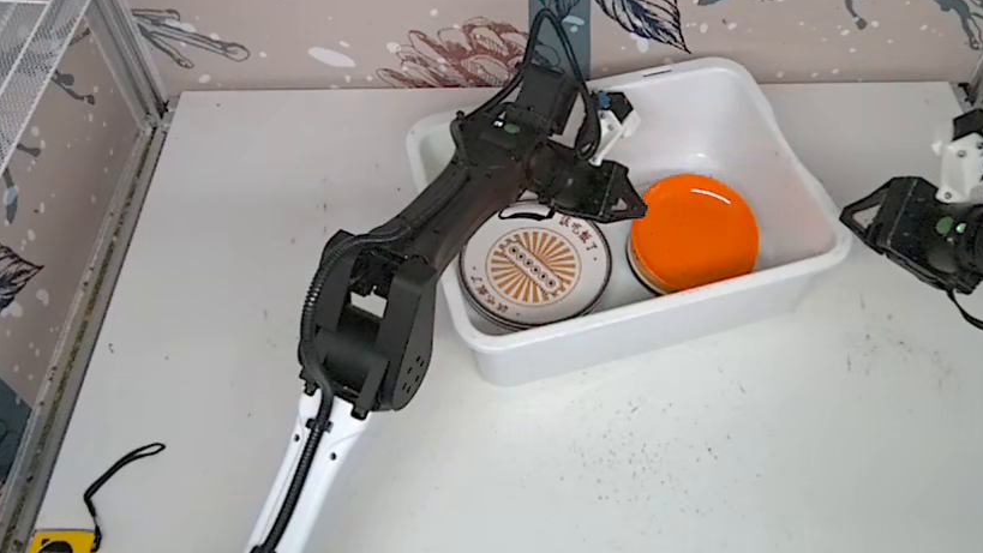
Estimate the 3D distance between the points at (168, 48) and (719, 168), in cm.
77.4
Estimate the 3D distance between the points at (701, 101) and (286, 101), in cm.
59.7
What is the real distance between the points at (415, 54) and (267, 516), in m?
0.70
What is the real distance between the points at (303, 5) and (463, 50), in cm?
22.5
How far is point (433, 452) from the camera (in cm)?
91.6
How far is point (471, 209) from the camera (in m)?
0.75
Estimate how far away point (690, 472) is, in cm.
89.4
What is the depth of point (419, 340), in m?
0.68
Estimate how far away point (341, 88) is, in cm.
127.3
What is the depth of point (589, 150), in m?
0.93
